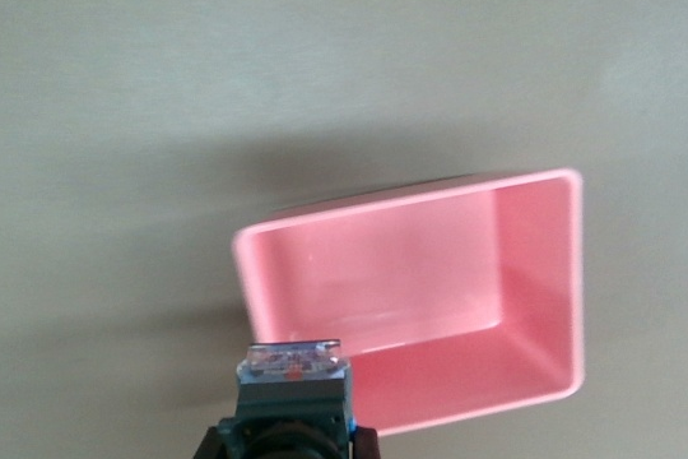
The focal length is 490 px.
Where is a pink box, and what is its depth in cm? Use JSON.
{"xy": [444, 282], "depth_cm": 29.2}
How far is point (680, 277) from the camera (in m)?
0.309
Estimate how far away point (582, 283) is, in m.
0.304
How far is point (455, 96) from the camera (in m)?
0.264
